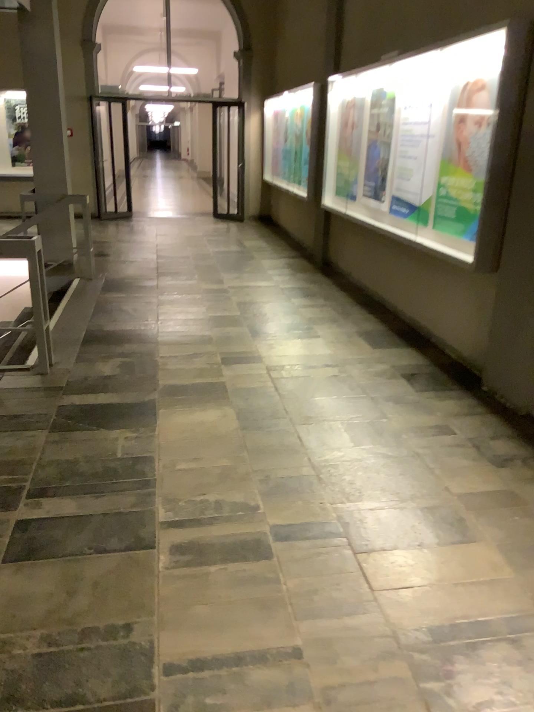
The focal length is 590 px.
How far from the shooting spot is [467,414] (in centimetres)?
355

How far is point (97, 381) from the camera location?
151 inches

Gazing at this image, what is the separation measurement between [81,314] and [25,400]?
154cm

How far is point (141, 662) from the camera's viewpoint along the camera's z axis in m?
1.78

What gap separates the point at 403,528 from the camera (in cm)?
247

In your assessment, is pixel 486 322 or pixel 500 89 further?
pixel 486 322

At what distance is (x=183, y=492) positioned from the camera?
2.68m

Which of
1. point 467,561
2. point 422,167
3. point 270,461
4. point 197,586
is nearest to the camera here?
point 197,586

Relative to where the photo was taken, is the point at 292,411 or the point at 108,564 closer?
the point at 108,564

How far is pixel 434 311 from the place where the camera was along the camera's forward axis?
15.4ft

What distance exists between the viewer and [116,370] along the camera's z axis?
401 centimetres

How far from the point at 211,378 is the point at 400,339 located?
5.60 feet

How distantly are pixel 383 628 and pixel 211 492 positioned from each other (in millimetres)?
1012

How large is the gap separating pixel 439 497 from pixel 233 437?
111cm

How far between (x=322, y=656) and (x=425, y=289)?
346cm

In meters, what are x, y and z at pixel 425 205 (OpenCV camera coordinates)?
(1.25, -1.12, 4.62)

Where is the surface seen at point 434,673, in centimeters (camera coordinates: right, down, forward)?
(51, 98, 178)

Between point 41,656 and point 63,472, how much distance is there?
107cm

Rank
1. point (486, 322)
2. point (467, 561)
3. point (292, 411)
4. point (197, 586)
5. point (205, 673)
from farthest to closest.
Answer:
point (486, 322) → point (292, 411) → point (467, 561) → point (197, 586) → point (205, 673)

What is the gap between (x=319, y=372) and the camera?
405 cm

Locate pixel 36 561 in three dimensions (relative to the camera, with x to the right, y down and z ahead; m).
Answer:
(-0.86, 0.80, 2.21)

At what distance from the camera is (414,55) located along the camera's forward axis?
15.3 ft

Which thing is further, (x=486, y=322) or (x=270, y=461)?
(x=486, y=322)
